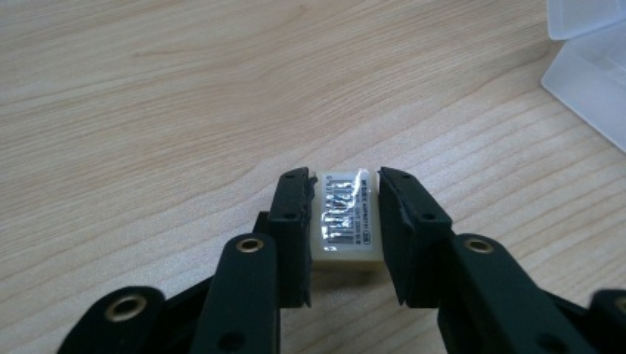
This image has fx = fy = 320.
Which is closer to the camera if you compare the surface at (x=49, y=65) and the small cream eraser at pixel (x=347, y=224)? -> It's the small cream eraser at pixel (x=347, y=224).
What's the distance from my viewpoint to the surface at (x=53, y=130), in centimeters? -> 14.0 centimeters, roughly.
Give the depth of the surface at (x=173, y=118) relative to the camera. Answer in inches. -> About 5.6 inches.
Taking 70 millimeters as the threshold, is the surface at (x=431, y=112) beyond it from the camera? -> Yes
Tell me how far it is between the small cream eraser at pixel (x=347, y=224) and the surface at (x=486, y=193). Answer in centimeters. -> The distance is about 6.2 centimeters.
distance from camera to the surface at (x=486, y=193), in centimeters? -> 11.9 centimeters, roughly.
